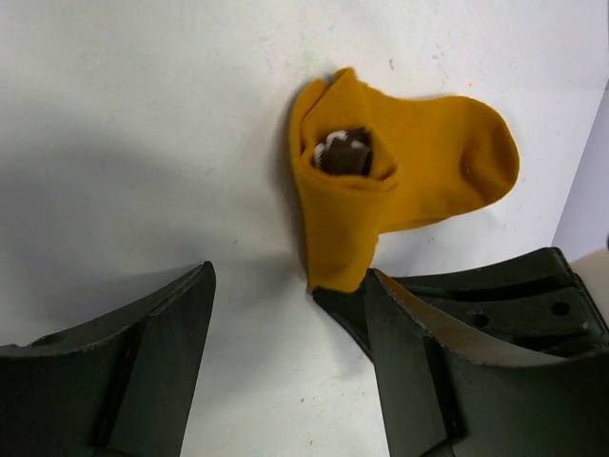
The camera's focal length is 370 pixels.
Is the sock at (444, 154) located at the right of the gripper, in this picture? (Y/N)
Y

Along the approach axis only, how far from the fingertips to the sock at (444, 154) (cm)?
Around 11.8 centimetres

